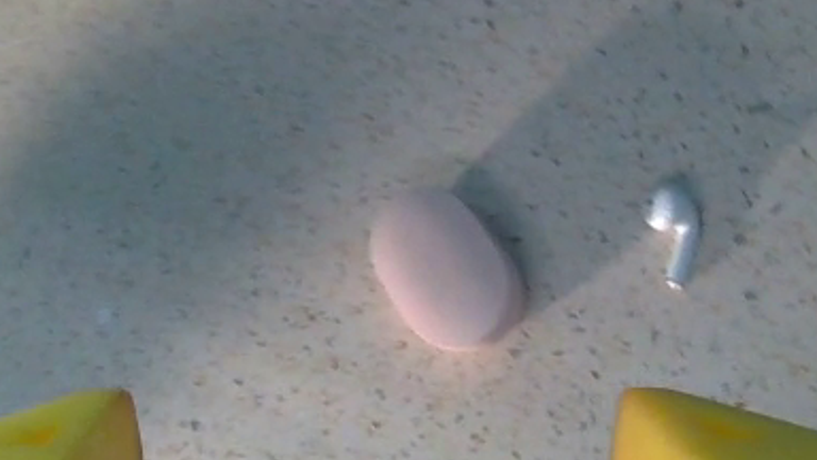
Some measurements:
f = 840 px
Estimate how much forward motion is left before the fingertips draw level with the closed pink case seen at x=445, y=269. Use cm. Round it.
16 centimetres.

how far the white earbud seen at x=675, y=228 from gripper fingers
Use cm. Round it.
20 centimetres.

Say whether the closed pink case seen at x=445, y=269 is left of the gripper. Answer yes or no.
No.

